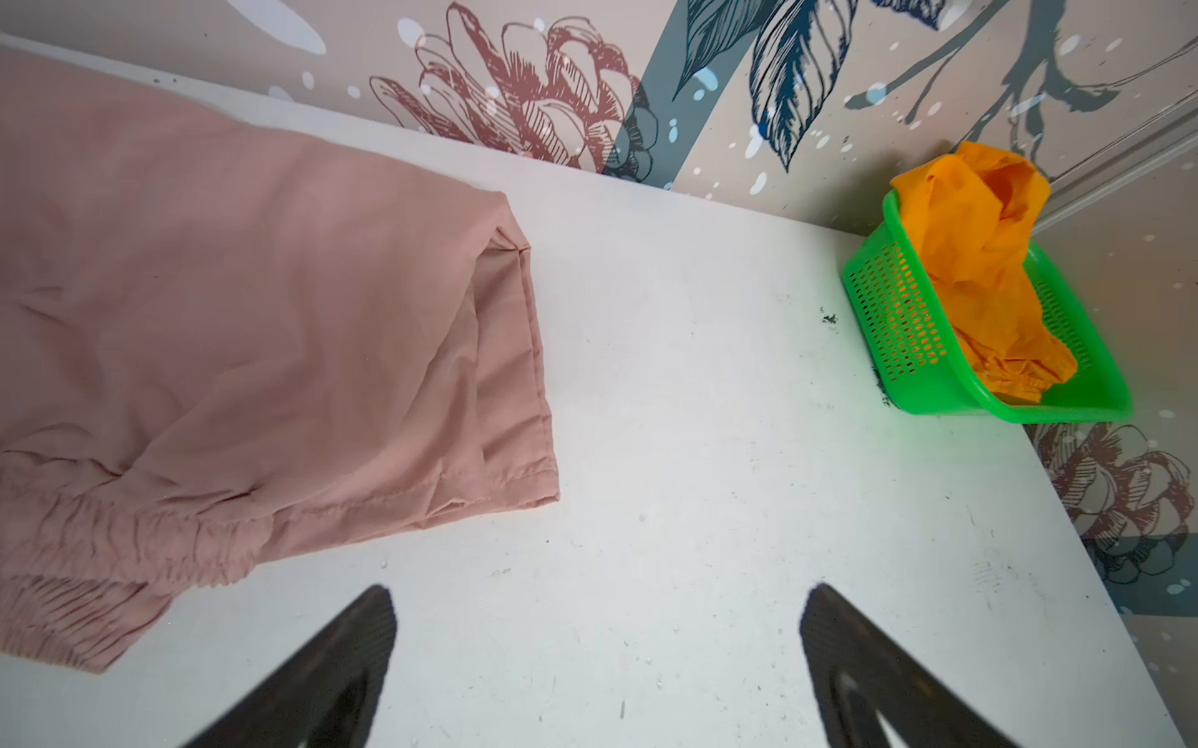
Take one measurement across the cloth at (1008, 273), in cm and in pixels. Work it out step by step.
Real size ~ 29.7 cm
Edge pixels: (951, 154), (1061, 382)
Size in the image = sqrt((1061 - 951)**2 + (382 - 154)**2) = 253 px
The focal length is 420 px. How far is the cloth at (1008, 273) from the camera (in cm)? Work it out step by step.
Distance = focal length * real size / size in the image = 420 * 29.7 / 253 = 49.3 cm
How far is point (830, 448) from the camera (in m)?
0.417
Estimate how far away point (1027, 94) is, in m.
0.467
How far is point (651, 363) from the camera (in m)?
0.367
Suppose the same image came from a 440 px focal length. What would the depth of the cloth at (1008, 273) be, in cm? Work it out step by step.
Distance = focal length * real size / size in the image = 440 * 29.7 / 253 = 51.7 cm
